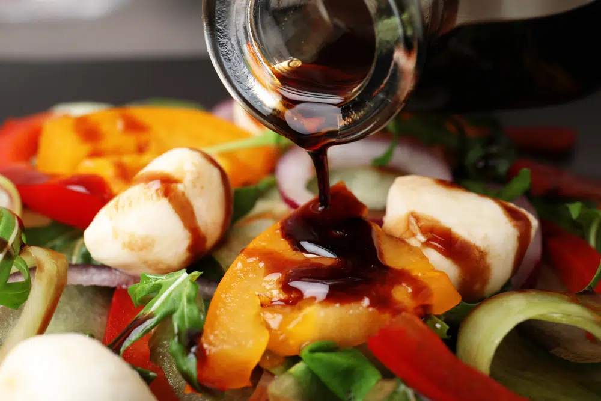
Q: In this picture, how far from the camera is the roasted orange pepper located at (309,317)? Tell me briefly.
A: Maybe 0.124 metres.
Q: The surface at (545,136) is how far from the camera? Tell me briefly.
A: About 0.214 metres.
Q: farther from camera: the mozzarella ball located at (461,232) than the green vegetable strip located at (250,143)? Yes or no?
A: No.
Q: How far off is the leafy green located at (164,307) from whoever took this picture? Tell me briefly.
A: Looks like 0.127 metres.
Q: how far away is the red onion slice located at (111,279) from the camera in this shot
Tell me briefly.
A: 0.146 metres from the camera.
